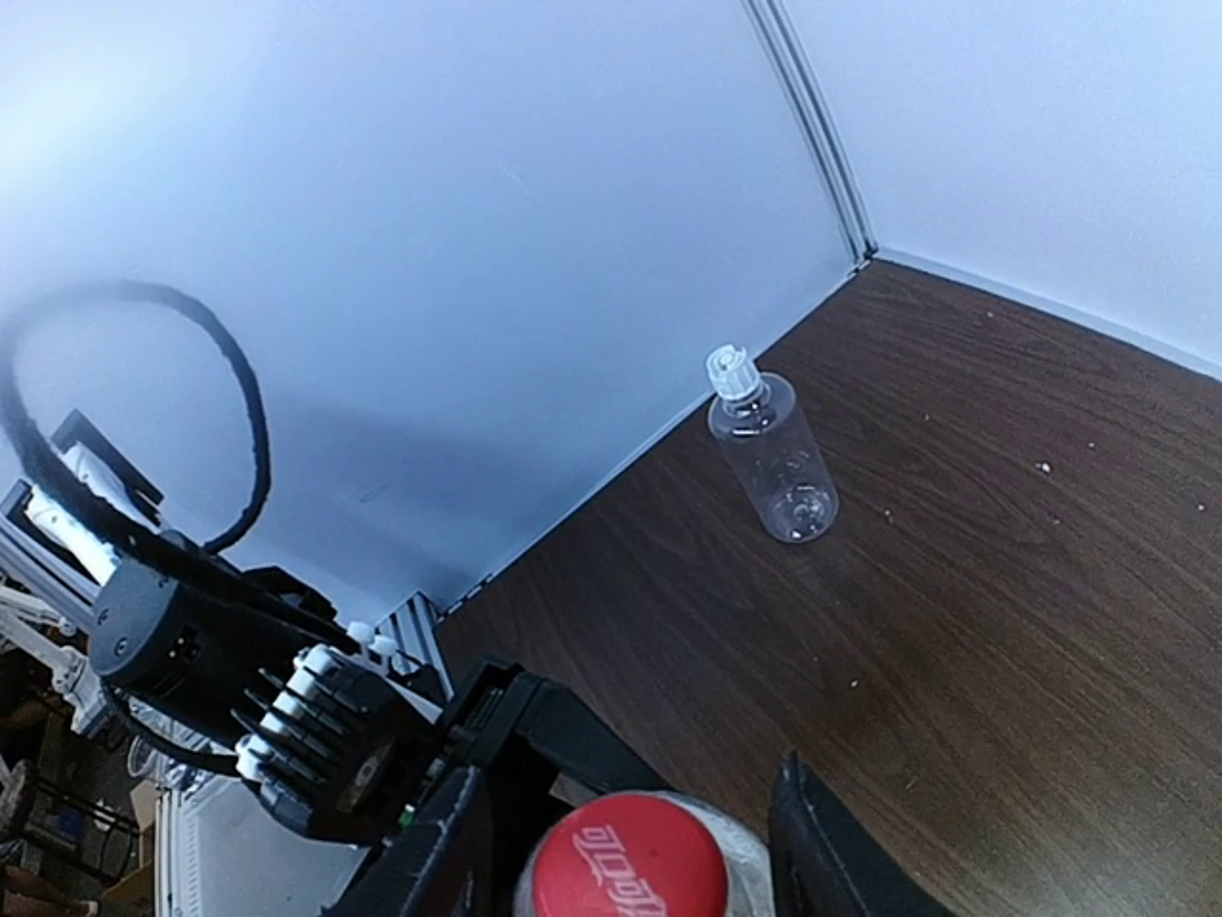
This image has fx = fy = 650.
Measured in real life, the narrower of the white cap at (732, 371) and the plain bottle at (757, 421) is the white cap.
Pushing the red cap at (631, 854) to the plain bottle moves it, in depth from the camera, farther
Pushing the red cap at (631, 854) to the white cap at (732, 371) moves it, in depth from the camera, farther
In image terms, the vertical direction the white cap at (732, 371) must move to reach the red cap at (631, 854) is down.
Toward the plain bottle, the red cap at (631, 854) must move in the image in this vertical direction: up.
